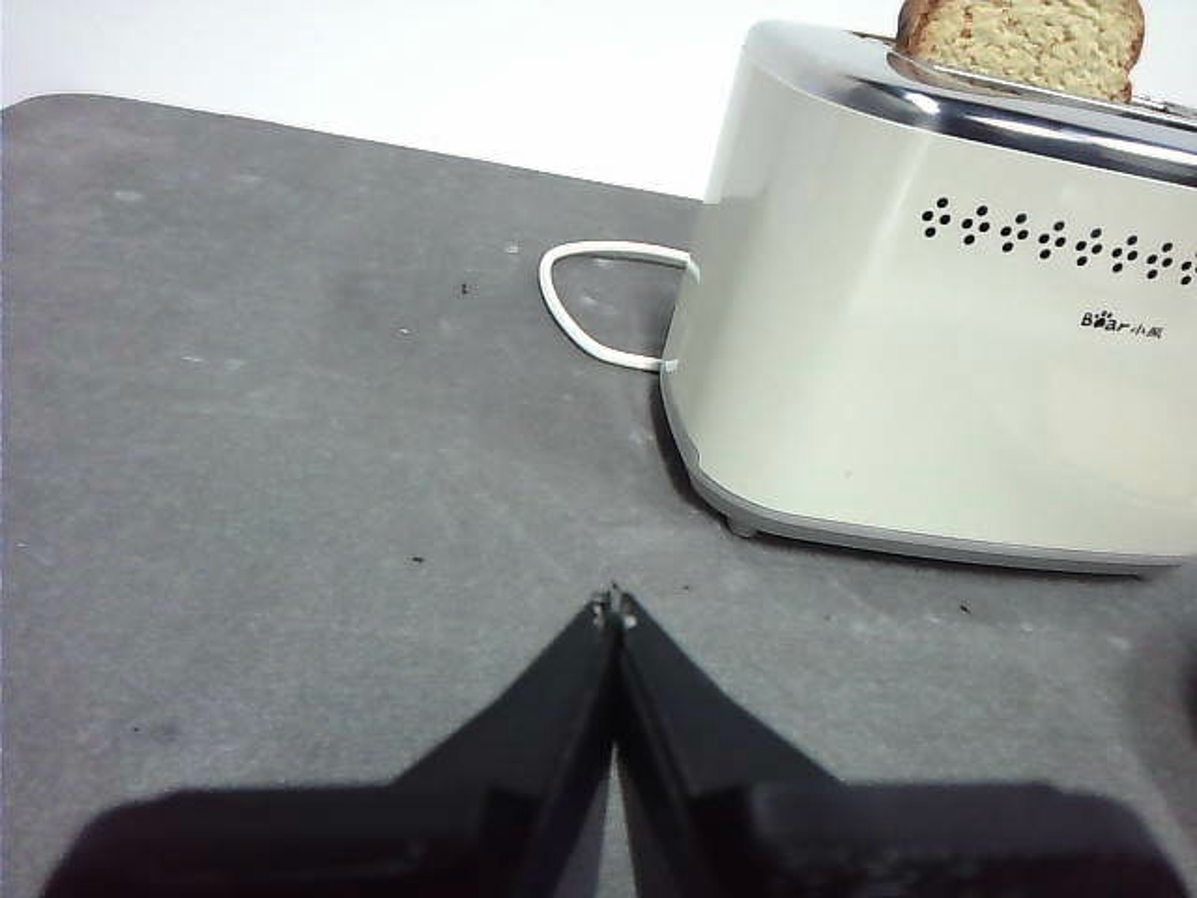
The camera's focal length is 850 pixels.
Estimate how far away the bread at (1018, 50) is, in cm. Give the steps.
True size ~ 10.1 cm
Edges: (898, 50), (1139, 50)
Size in the image = 1139 - 898 = 241 px
Depth = focal length * true size / size in the image = 850 * 10.1 / 241 = 35.6 cm
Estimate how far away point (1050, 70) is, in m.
0.346
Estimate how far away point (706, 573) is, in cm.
33.8
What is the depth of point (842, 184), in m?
0.275
